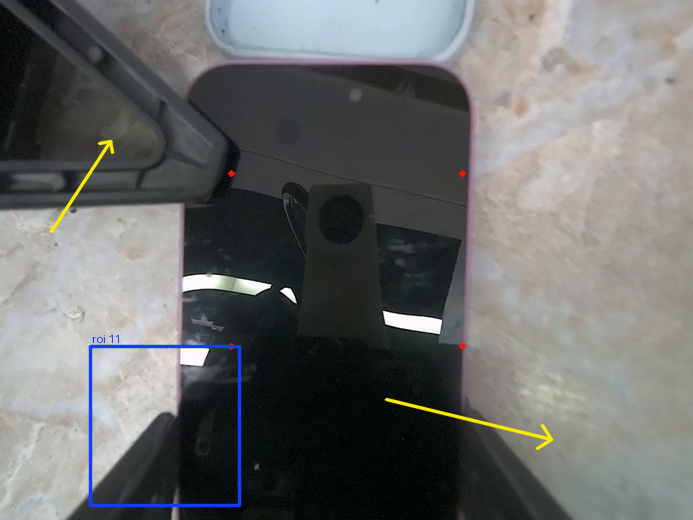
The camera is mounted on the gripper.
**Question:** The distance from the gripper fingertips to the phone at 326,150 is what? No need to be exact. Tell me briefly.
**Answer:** Approximately 7 centimetres.

